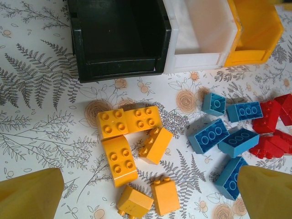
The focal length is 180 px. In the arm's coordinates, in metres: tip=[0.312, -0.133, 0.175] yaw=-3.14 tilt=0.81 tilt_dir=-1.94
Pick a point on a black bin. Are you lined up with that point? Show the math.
Black bin: at (119, 73)
Where the gripper would land if it went straight down: (110, 168)
Gap right in the picture ≈ 0.004 m
Gap up in the picture ≈ 0.121 m
Picture right, in the arm's axes = (cos(yaw), sin(yaw)) = (cos(-3.14), sin(-3.14)) = (-1.000, -0.002)
Picture up, in the arm's axes = (-sin(yaw), cos(yaw)) = (0.002, -1.000)
Move = gap right · picture right + gap up · picture up = 0.004 · (-1.000, -0.002) + 0.121 · (0.002, -1.000) = (-0.004, -0.121) m
Goal = tip + move = (0.312, -0.133) + (-0.004, -0.121) = (0.308, -0.254) m
Length of the move = √((-0.004)² + (-0.121)²) = 0.121 m
Lined up (within 0.02 m)? 0.121 ≥ 0.02, so no
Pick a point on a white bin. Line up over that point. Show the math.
White bin: at (196, 60)
Where the gripper would land if it went straight down: (110, 168)
Gap right in the picture ≈ 0.123 m
Gap up in the picture ≈ 0.161 m
Picture right, in the arm's axes = (cos(yaw), sin(yaw)) = (cos(-3.14), sin(-3.14)) = (-1.000, -0.002)
Picture up, in the arm's axes = (-sin(yaw), cos(yaw)) = (0.002, -1.000)
Move = gap right · picture right + gap up · picture up = 0.123 · (-1.000, -0.002) + 0.161 · (0.002, -1.000) = (-0.123, -0.161) m
Goal = tip + move = (0.312, -0.133) + (-0.123, -0.161) = (0.189, -0.294) m
Length of the move = √((-0.123)² + (-0.161)²) = 0.203 m
Lined up before moving (within 0.02 m)? 0.203 ≥ 0.02, so no
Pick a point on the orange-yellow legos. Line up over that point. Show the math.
Orange-yellow legos: at (119, 159)
Where the gripper would land if it went straight down: (110, 168)
Gap right in the picture ≈ 0.011 m
Gap up in the picture ≈ 0.010 m
Picture right, in the arm's axes = (cos(yaw), sin(yaw)) = (cos(-3.14), sin(-3.14)) = (-1.000, -0.002)
Picture up, in the arm's axes = (-sin(yaw), cos(yaw)) = (0.002, -1.000)
Move = gap right · picture right + gap up · picture up = 0.011 · (-1.000, -0.002) + 0.010 · (0.002, -1.000) = (-0.011, -0.010) m
Goal = tip + move = (0.312, -0.133) + (-0.011, -0.010) = (0.301, -0.143) m
Length of the move = √((-0.011)² + (-0.010)²) = 0.015 m
Lined up before moving (within 0.02 m)? 0.015 < 0.02, so yes
